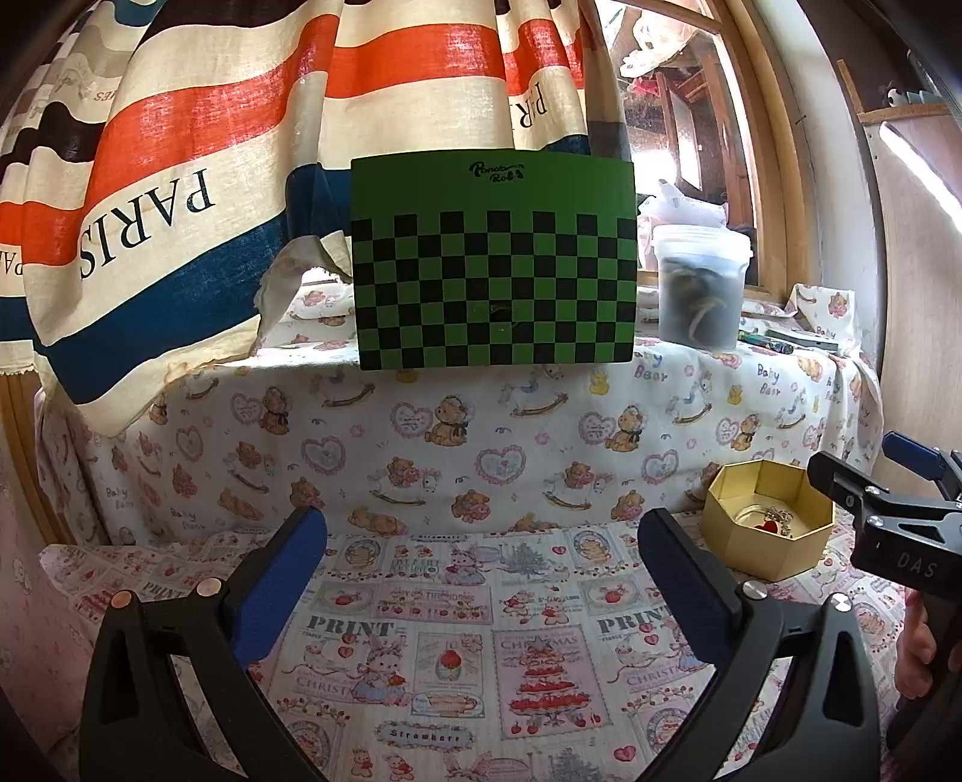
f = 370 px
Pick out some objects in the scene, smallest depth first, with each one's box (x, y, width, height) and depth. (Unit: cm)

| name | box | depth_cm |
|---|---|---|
| green checkered box | [352, 150, 285, 219] | 19.8 |
| gold octagonal box | [702, 460, 133, 122] | 24.4 |
| white plastic bucket | [652, 225, 100, 124] | 24.5 |
| white plastic bag | [638, 182, 90, 88] | 40.5 |

